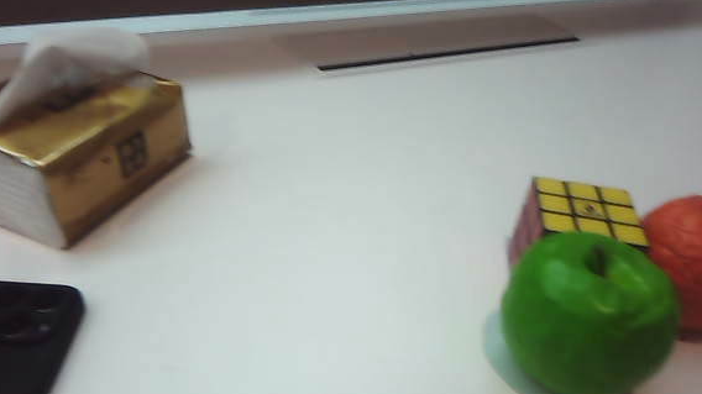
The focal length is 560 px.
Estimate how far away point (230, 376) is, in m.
0.286
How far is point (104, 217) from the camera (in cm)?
36.5
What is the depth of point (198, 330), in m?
0.307
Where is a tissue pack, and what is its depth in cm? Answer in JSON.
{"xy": [46, 174], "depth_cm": 31.2}
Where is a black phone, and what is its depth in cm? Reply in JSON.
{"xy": [1, 332], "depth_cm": 27.9}
